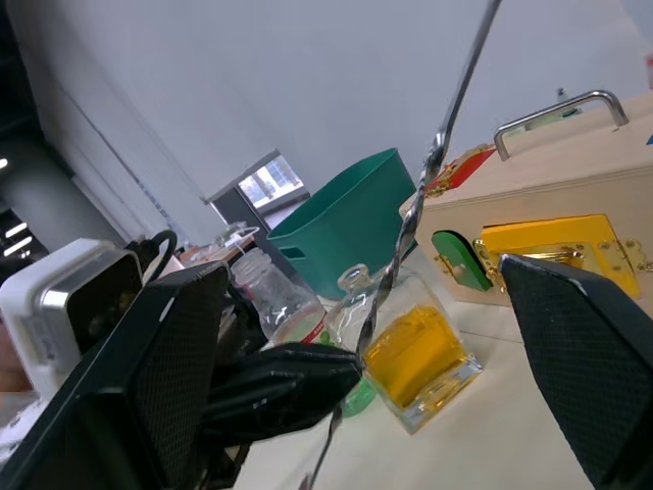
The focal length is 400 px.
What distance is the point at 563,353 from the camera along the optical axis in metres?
0.077

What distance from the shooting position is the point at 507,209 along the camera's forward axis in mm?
332

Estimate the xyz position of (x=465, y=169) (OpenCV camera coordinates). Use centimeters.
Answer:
(14.7, -7.6, 41.8)

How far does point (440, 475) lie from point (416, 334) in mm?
106

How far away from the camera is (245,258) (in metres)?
0.382

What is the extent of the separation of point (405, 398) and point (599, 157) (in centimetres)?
23.7

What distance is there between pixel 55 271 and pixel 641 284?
13.51 inches

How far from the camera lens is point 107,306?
0.510 feet

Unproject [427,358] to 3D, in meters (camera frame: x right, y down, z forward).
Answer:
(0.087, 0.100, 0.344)

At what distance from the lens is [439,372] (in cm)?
34.9

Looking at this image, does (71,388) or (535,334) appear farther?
(535,334)

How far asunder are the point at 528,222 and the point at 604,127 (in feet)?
0.293

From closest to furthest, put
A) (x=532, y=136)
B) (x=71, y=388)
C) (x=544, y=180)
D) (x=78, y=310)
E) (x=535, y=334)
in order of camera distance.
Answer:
(x=71, y=388)
(x=535, y=334)
(x=78, y=310)
(x=544, y=180)
(x=532, y=136)

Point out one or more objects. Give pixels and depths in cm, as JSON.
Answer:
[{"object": "square bottle", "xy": [412, 356], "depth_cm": 34.1}]

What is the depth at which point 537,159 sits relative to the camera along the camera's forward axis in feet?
1.085

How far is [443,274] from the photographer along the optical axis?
0.456 metres

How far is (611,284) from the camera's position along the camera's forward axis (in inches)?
2.86

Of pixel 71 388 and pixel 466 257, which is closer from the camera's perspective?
pixel 71 388
